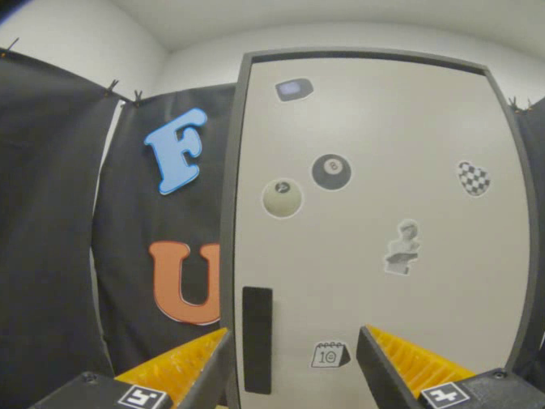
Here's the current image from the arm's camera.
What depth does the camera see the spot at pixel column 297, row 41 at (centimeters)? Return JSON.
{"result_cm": 153.3}
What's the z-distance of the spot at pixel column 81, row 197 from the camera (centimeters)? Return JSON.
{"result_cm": 87.2}
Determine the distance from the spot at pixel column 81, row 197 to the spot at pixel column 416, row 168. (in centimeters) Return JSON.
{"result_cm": 111.3}
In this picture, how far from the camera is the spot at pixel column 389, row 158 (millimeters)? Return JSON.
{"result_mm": 259}
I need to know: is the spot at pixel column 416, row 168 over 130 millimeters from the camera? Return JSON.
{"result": true}
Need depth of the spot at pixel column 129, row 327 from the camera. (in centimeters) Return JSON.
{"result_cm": 79.9}
